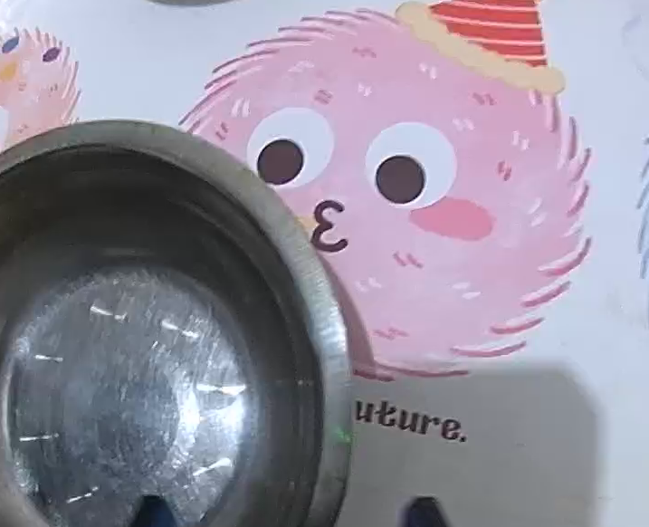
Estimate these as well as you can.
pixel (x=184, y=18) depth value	0.245 meters.
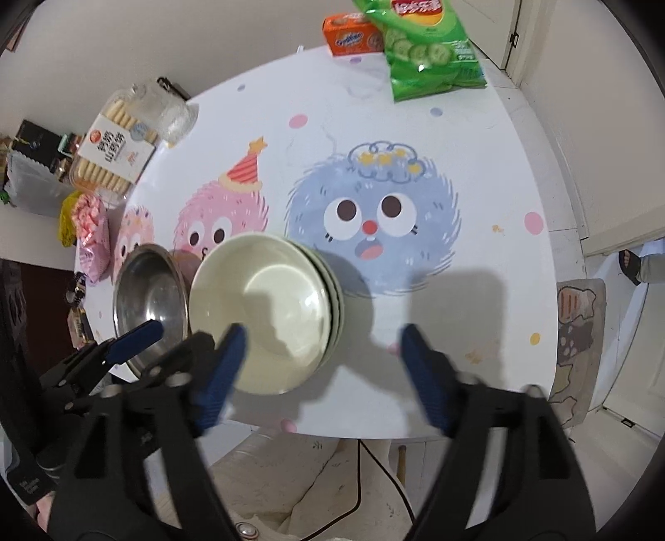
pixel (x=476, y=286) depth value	0.210 meters.
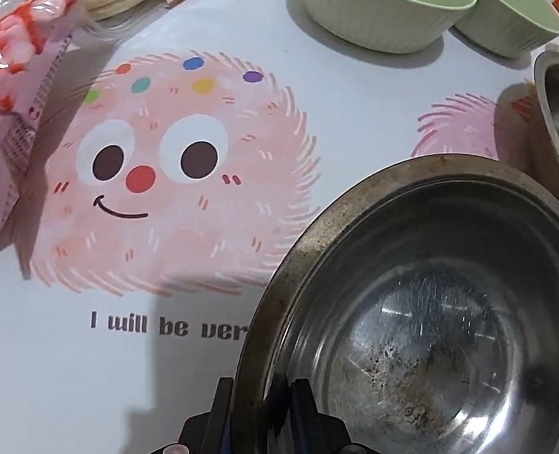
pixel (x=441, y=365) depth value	0.139 meters.
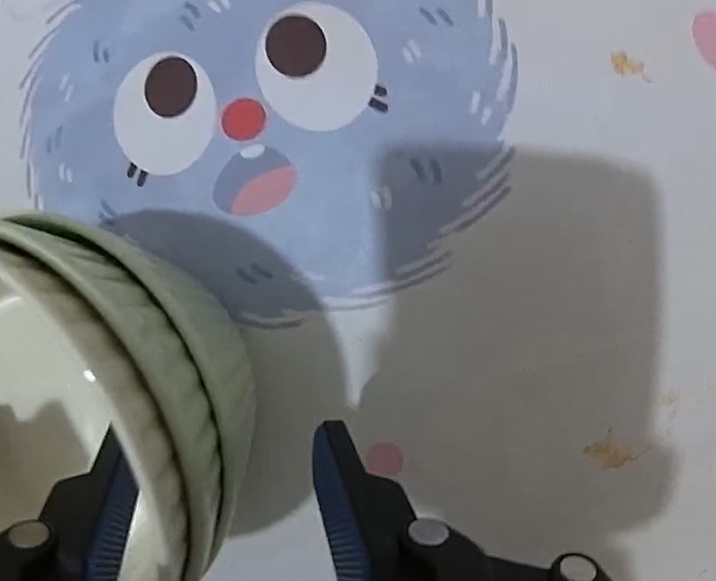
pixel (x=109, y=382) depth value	0.085 meters.
